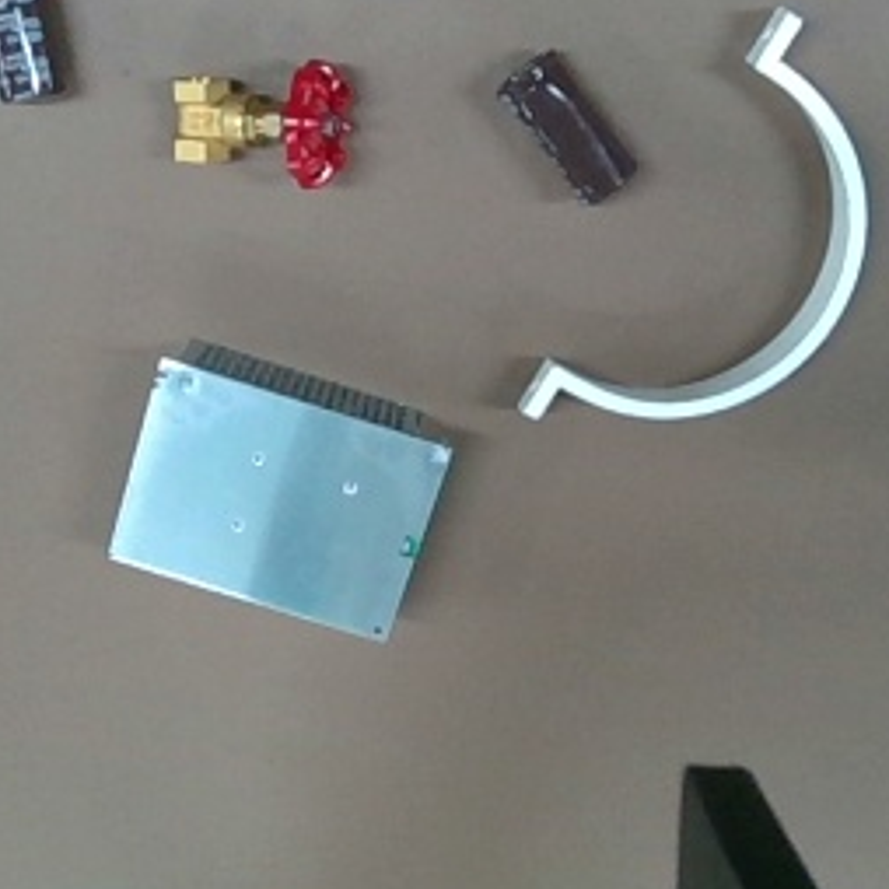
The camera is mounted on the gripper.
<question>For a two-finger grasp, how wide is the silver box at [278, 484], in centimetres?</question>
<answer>Probably around 13.0cm.</answer>
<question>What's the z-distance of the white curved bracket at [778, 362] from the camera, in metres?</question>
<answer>Approximately 0.579m.</answer>
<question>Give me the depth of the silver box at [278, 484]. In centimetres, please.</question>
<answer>Close to 58.8cm.</answer>
